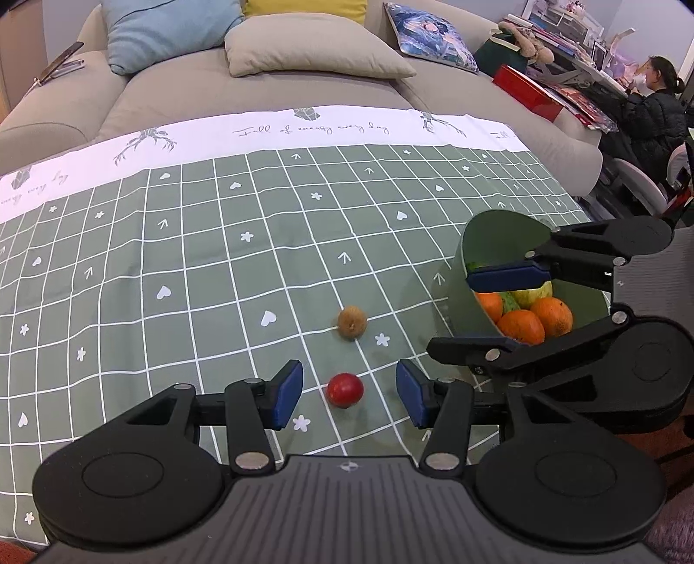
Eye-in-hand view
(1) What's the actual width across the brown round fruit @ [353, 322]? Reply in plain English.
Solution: My estimate is 2.7 cm.
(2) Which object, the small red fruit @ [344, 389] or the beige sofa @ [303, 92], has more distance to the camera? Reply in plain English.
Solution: The beige sofa is further.
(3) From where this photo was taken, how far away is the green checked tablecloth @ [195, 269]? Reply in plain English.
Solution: 29.9 cm or so.
